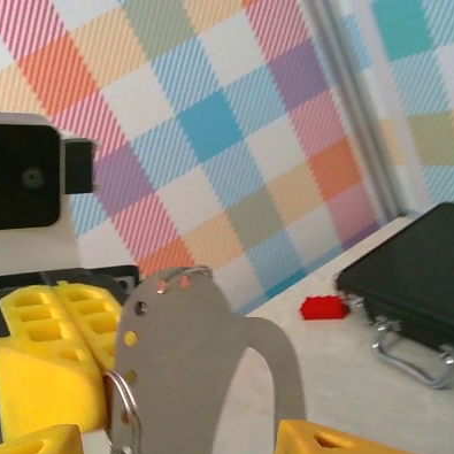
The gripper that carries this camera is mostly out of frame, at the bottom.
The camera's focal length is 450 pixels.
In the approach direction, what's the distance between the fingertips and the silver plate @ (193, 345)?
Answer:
About 3.4 centimeters.
